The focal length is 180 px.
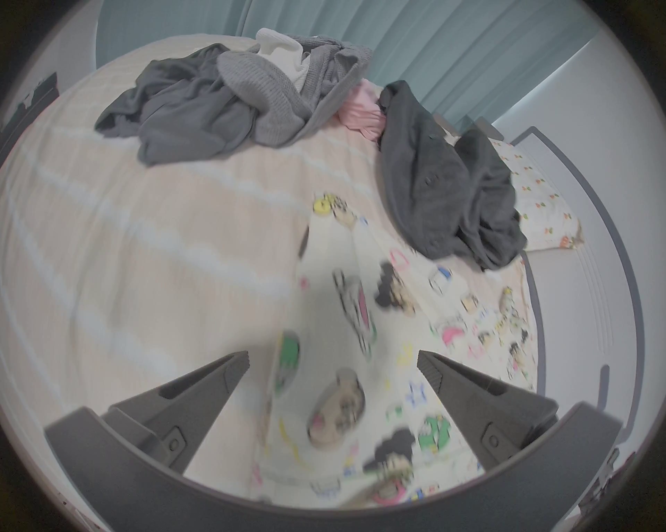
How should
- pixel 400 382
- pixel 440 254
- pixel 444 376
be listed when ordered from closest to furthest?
pixel 444 376 < pixel 400 382 < pixel 440 254

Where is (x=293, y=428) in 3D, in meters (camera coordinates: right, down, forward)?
(-0.024, 0.101, 0.087)

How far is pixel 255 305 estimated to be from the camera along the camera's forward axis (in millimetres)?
113

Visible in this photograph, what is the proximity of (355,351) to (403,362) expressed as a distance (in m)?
0.050

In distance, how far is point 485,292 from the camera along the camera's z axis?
260 millimetres

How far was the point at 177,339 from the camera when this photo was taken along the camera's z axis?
84mm

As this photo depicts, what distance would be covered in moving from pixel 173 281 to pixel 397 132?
0.932ft

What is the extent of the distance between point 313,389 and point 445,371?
8.0 cm

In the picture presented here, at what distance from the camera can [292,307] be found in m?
0.110

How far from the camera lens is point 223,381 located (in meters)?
0.067

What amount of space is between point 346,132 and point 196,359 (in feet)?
1.122

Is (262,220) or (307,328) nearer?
(307,328)

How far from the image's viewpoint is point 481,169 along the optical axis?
0.184 m

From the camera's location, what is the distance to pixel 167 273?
94mm

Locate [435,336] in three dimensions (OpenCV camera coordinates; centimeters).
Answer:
(10.1, 6.9, 15.5)

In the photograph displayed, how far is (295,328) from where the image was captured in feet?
0.353

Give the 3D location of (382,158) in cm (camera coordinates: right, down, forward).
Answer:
(6.3, -13.7, 20.3)

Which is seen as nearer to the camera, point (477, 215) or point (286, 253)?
point (286, 253)

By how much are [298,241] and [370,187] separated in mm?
131

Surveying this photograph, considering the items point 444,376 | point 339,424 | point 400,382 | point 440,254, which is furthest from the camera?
point 440,254

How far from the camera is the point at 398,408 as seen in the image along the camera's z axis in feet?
0.389

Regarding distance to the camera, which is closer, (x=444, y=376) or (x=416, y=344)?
(x=444, y=376)

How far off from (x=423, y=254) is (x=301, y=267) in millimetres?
147
